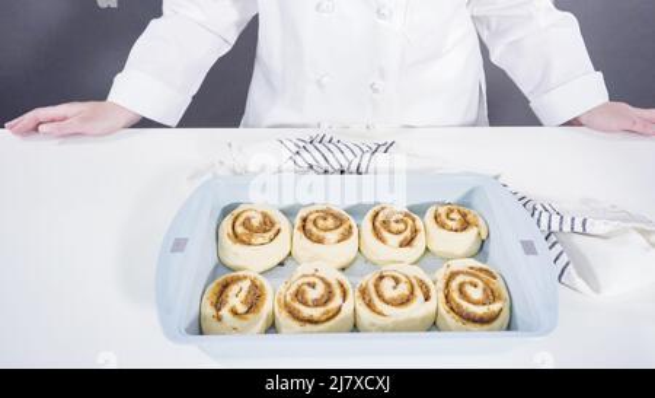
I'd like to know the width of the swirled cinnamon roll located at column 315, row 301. 0.075 m
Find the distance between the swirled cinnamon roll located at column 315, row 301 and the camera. 0.888 m
